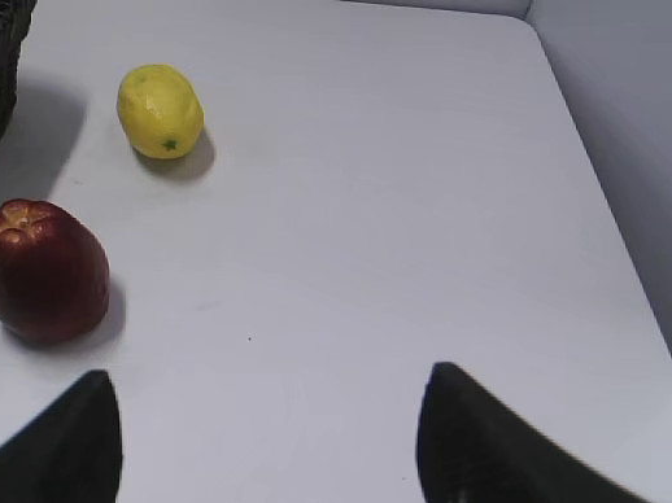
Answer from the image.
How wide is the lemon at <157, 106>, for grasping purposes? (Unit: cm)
Maybe 5.8 centimeters.
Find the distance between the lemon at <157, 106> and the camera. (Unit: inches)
Around 17.7 inches.
